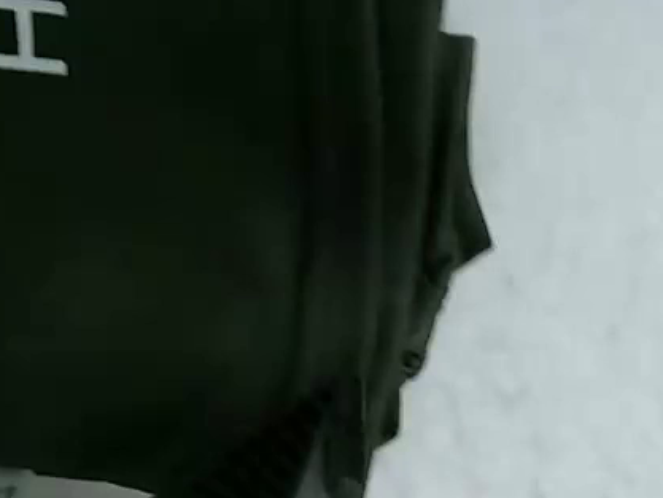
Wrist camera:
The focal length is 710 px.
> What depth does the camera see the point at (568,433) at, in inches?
Around 7.5 inches
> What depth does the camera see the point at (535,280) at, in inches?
Around 7.4 inches
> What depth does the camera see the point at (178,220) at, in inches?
Around 7.0 inches
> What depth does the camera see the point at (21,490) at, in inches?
Around 8.3 inches
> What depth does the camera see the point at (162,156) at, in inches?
Around 6.9 inches
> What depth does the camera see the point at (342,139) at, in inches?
Around 6.9 inches
